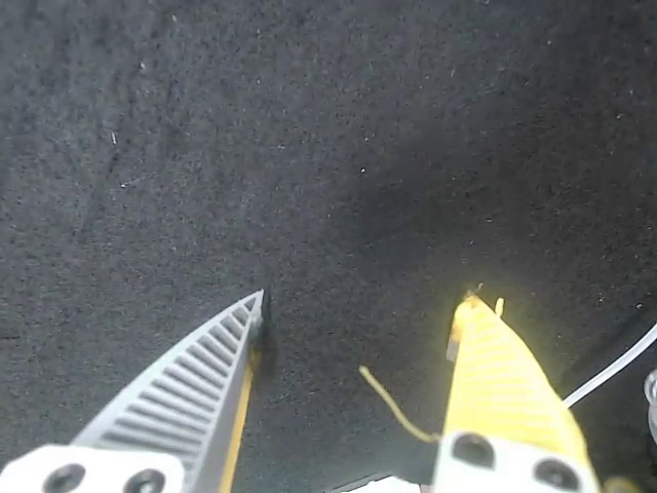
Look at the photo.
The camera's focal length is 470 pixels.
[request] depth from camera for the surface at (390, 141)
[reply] That's 15.8 centimetres.
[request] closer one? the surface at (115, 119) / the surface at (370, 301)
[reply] Closer: the surface at (115, 119)
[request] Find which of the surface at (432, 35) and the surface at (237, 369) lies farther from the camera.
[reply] That would be the surface at (432, 35).
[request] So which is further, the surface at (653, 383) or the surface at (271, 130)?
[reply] Looks like the surface at (653, 383).
